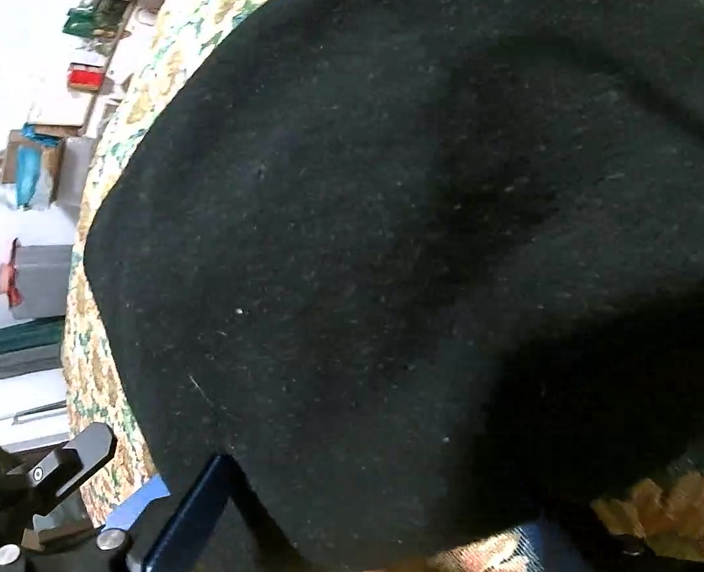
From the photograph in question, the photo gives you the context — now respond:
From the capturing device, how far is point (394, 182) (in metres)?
0.11

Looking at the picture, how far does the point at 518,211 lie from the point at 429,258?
2.6 centimetres

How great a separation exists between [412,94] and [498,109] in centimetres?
2.4

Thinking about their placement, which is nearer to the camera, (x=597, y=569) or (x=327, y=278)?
(x=597, y=569)

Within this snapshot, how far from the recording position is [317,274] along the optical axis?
0.399 ft

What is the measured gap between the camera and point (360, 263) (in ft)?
0.37

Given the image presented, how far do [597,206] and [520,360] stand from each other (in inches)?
1.63

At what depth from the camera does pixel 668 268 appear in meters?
0.07

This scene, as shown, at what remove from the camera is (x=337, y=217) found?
0.12 metres

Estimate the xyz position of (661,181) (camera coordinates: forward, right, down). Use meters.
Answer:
(0.071, 0.070, -0.028)

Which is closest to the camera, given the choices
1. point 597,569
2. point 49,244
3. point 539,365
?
point 597,569

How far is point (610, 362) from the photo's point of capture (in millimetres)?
76

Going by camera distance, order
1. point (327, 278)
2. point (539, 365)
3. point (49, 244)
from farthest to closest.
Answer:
point (49, 244) → point (327, 278) → point (539, 365)

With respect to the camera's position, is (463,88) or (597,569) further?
(463,88)

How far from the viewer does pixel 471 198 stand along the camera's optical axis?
3.81 inches

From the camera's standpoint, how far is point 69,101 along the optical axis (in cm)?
159.7

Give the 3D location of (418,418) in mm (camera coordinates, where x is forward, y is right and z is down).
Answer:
(103, 18, 35)

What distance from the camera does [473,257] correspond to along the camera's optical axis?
98mm

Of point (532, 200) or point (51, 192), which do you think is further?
point (51, 192)

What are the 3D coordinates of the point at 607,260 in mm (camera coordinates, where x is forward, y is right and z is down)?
(77, 57, -8)

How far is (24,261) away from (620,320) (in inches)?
118.14

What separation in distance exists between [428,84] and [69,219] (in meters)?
3.08
